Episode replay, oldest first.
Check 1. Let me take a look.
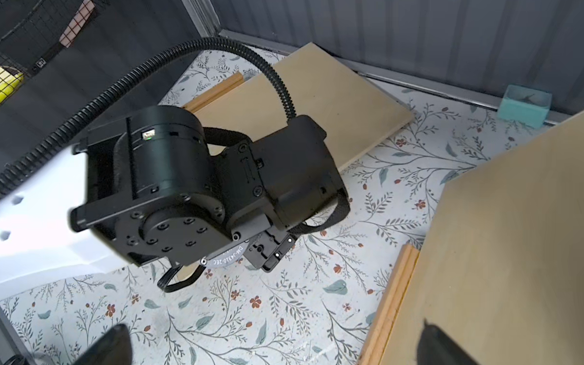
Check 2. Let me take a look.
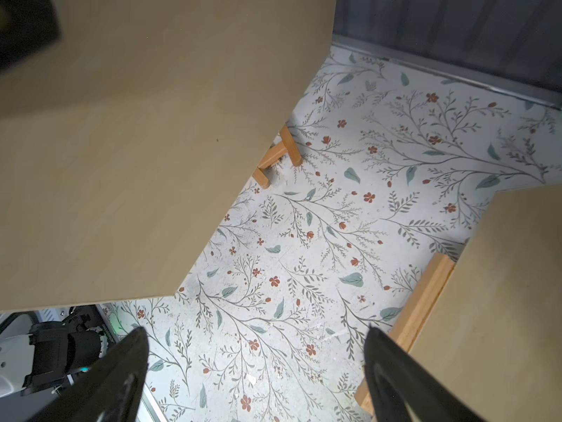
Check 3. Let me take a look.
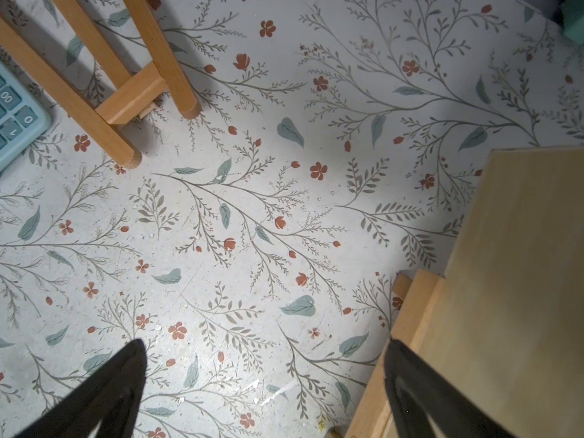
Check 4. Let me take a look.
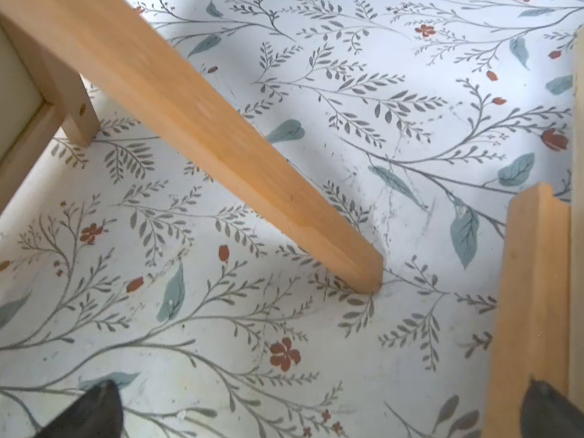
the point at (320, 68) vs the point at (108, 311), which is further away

the point at (320, 68)

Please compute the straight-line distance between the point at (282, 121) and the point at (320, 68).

approximately 5.3 centimeters

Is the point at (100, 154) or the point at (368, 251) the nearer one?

the point at (368, 251)

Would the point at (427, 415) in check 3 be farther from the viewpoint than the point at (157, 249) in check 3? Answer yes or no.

no

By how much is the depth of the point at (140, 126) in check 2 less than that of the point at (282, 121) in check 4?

12.5 centimeters

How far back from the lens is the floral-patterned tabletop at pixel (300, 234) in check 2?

approximately 40.9 centimeters

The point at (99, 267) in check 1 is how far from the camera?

approximately 17.9 centimeters

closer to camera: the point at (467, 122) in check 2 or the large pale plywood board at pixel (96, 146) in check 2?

the large pale plywood board at pixel (96, 146) in check 2

